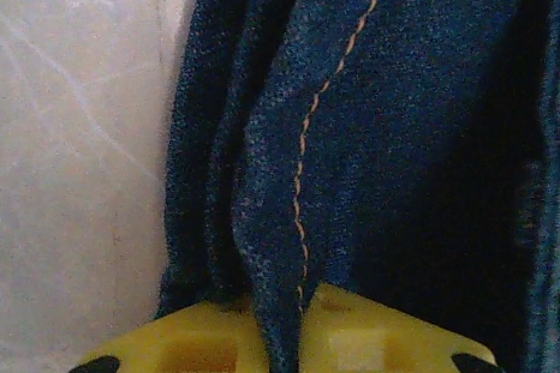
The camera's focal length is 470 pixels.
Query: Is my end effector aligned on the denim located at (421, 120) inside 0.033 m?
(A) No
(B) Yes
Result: A
